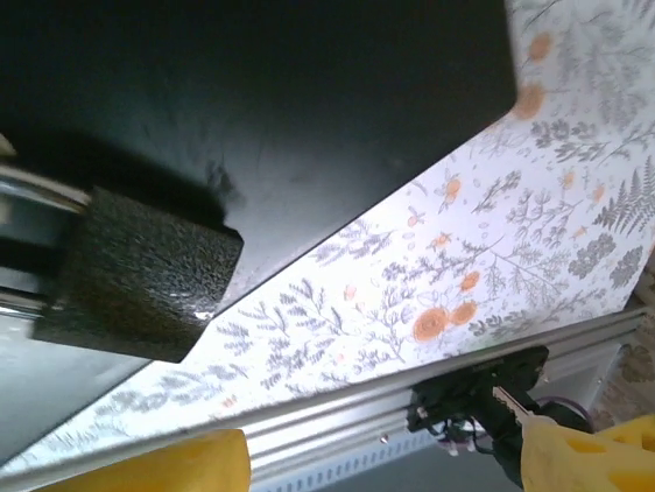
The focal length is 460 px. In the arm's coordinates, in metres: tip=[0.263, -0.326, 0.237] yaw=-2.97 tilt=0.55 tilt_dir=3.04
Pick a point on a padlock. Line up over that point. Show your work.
Padlock: at (141, 282)
Spot straight below the gripper: (180, 155)
Offset right in the image ~ -0.033 m
Offset up in the image ~ 0.035 m (measured in the arm's xy plane; from this camera angle, the point appears below the landing spot)
Image right, in the arm's axes = (cos(yaw), sin(yaw)) = (cos(-2.97), sin(-2.97)) = (-0.985, -0.171)
Image up, in the arm's axes = (-sin(yaw), cos(yaw)) = (0.171, -0.985)
Move = offset right * image right + offset up * image up = -0.033 * (-0.985, -0.171) + 0.035 * (0.171, -0.985) = (0.038, -0.029) m
Target = tip + move = (0.263, -0.326) + (0.038, -0.029) = (0.301, -0.355) m
Distance to move = sqrt(0.038**2 + (-0.029)**2) = 0.048 m
Lined up to begin with (within 0.02 m)? 0.048 >= 0.02, so no
